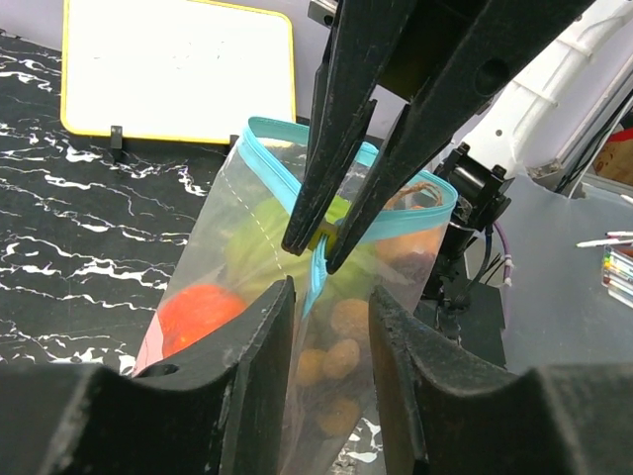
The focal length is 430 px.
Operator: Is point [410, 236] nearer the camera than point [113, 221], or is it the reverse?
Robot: Point [410, 236] is closest.
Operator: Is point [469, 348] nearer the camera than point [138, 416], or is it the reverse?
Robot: Point [138, 416] is closest.
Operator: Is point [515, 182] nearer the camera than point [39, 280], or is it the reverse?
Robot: Point [39, 280] is closest.
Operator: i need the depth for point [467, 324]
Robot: Close to 48.9 centimetres.
